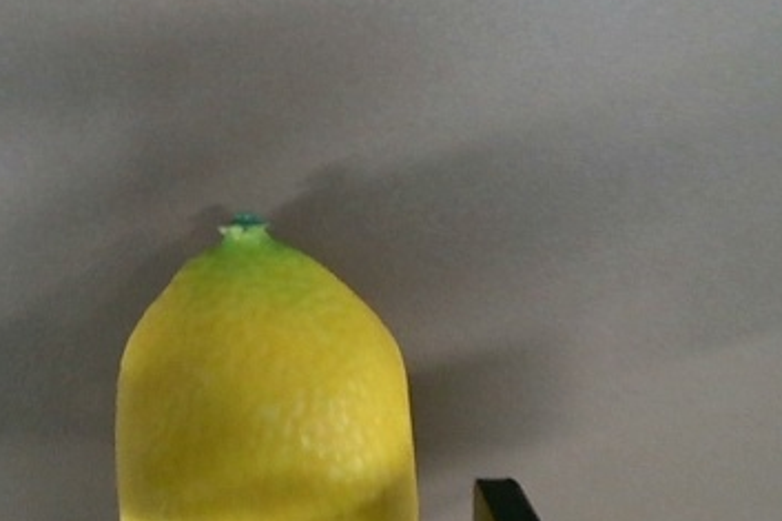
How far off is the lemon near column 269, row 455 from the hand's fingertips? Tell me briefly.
The distance separating the lemon near column 269, row 455 from the fingertips is 1.1 in.
